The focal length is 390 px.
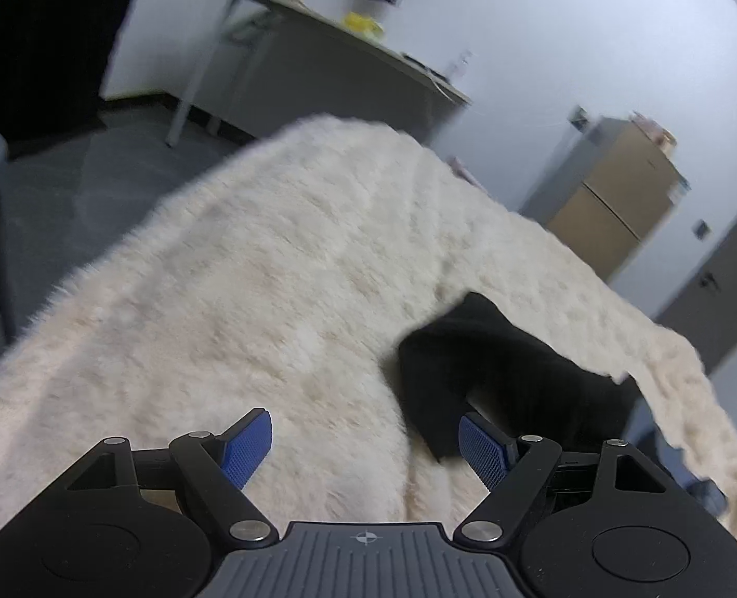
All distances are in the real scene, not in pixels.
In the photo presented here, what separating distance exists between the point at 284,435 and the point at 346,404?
1.85 inches

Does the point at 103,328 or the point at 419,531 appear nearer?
the point at 419,531

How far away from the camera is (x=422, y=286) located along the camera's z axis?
0.366 m

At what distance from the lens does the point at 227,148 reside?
171.3 cm

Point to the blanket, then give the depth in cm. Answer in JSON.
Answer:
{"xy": [254, 280], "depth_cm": 22.9}

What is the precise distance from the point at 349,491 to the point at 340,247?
0.670 feet

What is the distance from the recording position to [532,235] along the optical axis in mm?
819

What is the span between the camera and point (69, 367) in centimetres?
14.2

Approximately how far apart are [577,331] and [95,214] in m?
1.249

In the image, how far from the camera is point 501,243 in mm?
586

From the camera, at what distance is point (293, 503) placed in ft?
0.470

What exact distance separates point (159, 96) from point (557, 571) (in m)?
2.286

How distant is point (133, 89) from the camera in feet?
4.817

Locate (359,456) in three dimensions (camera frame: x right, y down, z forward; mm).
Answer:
(-4, 78, 184)

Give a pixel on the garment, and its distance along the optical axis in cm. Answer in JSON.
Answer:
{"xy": [488, 363], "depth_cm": 26.0}

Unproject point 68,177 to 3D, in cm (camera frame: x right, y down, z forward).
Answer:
(-100.2, -43.5, 99.0)

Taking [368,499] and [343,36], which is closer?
[368,499]

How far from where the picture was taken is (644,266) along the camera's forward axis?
170.1 centimetres

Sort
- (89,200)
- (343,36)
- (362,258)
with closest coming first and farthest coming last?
(362,258), (89,200), (343,36)
